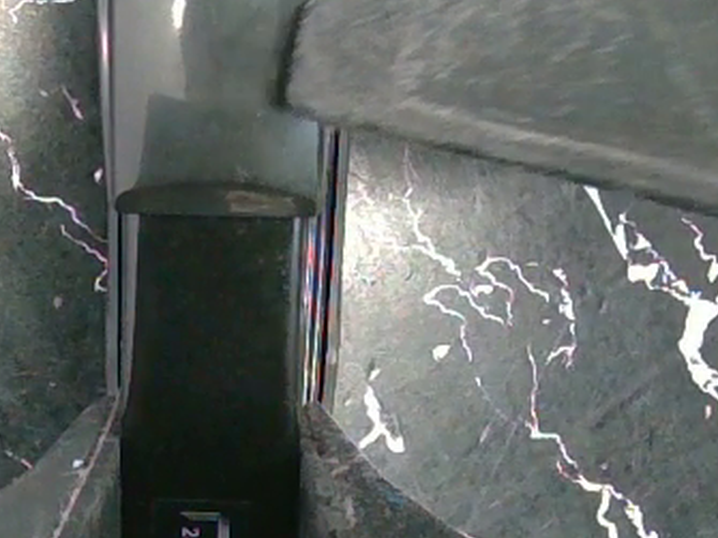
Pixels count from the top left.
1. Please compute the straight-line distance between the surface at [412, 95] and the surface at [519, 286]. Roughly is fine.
That's roughly 11 centimetres.
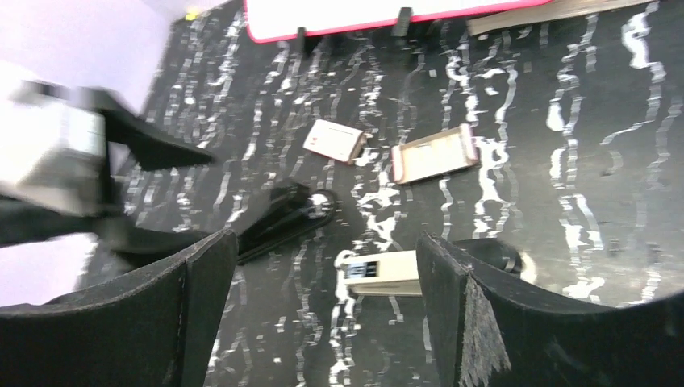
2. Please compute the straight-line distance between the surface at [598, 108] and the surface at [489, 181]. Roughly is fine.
That's roughly 10 centimetres.
